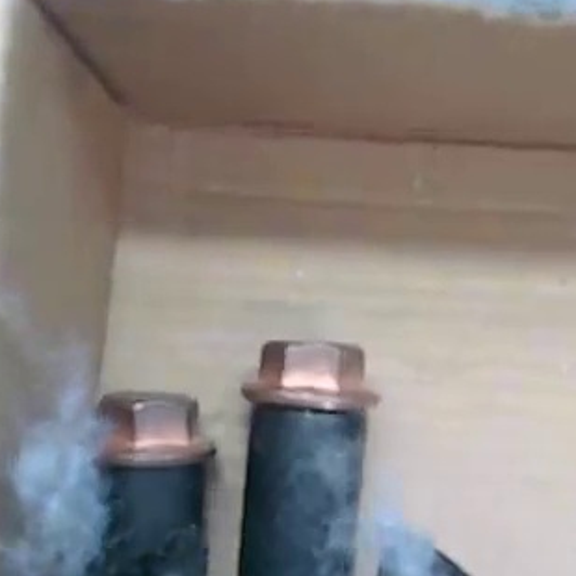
i wonder if the copper bolt @ (153, 428) is wider than 2.5 centimetres
Write 1 for yes and 0 for no.
0
Estimate depth: the cardboard box. Give it in centimetres. Use a full sentence.
In camera coordinates, the cardboard box has a depth of 13.8 centimetres.
